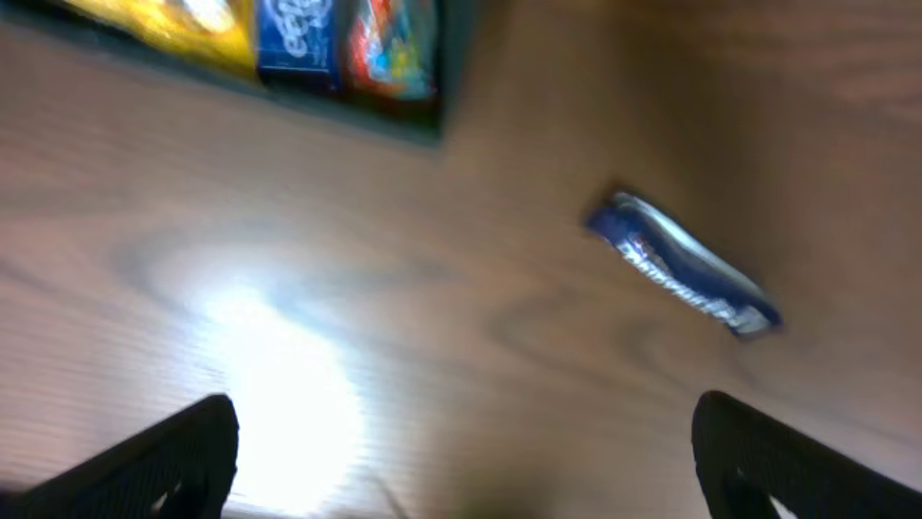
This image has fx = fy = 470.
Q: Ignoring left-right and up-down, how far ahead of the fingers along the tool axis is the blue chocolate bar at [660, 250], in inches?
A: 8 in from the fingertips.
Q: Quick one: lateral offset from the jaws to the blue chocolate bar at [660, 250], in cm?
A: For the blue chocolate bar at [660, 250]: 13 cm right.
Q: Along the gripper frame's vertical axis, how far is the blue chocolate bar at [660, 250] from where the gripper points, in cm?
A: The gripper's vertical error to the blue chocolate bar at [660, 250], expressed in its own frame, is 5 cm down.
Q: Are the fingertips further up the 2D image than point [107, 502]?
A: Yes.
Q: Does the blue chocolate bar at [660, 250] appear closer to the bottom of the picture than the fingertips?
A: No.
